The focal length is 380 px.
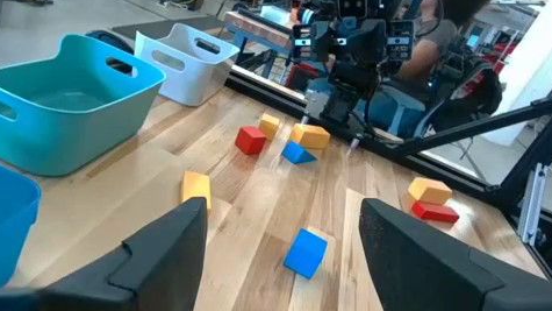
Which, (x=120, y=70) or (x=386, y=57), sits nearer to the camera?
(x=120, y=70)

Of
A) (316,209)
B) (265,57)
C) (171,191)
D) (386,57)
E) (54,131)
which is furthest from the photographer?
(265,57)

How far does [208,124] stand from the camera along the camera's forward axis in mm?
574

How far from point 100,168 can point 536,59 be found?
181.62 inches

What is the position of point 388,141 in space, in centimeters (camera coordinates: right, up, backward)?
(22.0, 2.8, -75.2)

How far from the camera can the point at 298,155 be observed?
0.573 metres

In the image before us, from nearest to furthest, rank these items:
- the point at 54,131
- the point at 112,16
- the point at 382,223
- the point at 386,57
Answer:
the point at 382,223
the point at 54,131
the point at 386,57
the point at 112,16

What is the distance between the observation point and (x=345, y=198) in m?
0.539

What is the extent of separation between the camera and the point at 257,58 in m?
2.361

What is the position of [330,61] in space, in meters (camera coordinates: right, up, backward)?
(0.100, 0.175, -0.703)

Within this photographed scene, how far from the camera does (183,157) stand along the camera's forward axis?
0.463 metres

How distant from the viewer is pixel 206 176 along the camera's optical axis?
41.9cm

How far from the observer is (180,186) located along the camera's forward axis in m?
0.405

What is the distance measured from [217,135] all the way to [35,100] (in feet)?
0.776

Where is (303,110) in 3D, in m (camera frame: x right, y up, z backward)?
(0.055, 0.092, -0.765)

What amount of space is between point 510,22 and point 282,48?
3.402m

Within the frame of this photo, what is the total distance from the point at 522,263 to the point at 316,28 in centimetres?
47.7

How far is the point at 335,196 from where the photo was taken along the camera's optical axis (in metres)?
0.530

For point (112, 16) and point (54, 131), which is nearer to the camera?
point (54, 131)

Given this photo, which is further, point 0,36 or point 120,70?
point 0,36

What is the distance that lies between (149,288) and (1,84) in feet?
1.406

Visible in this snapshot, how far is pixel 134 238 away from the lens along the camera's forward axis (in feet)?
0.250

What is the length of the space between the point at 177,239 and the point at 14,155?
324 mm
